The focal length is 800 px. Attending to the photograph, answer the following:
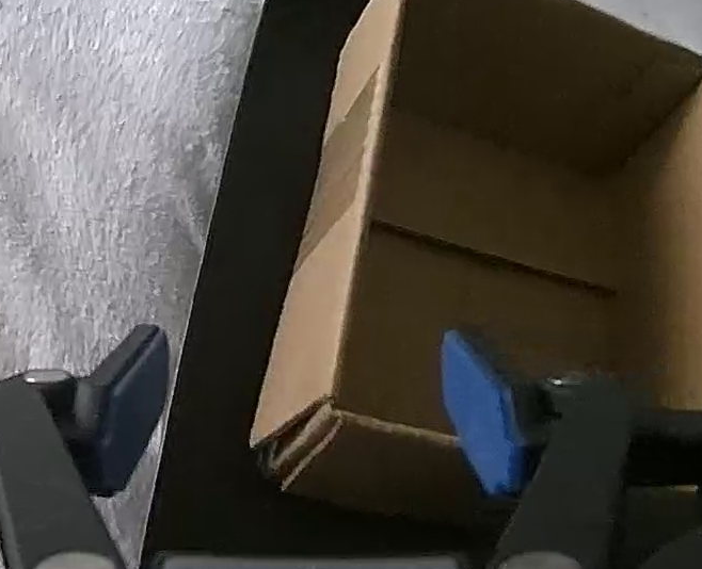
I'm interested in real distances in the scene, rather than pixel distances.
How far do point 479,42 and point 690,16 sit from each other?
0.968 ft

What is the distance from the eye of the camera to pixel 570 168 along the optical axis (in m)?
0.376

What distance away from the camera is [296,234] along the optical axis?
1.070 feet

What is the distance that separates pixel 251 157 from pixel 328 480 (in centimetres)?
15.4

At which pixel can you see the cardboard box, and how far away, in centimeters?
(517, 229), 35.2 centimeters

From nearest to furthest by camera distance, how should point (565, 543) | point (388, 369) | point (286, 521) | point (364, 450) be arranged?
point (565, 543), point (364, 450), point (286, 521), point (388, 369)

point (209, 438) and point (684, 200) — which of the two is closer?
point (209, 438)

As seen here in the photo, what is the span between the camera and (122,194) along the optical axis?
322mm

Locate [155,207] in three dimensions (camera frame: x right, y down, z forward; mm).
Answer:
(-81, -31, 325)

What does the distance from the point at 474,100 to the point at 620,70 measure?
0.221ft

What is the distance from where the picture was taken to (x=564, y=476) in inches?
3.19

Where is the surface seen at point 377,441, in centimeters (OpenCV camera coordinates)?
(0.7, 4.2, 20.9)

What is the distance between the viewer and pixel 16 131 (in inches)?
12.68

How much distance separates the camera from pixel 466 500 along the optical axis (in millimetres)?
249

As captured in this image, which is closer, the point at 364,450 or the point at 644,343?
the point at 364,450

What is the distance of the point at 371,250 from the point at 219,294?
66 millimetres

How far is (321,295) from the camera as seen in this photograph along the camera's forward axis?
0.239 meters

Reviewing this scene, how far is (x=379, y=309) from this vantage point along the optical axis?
317 millimetres
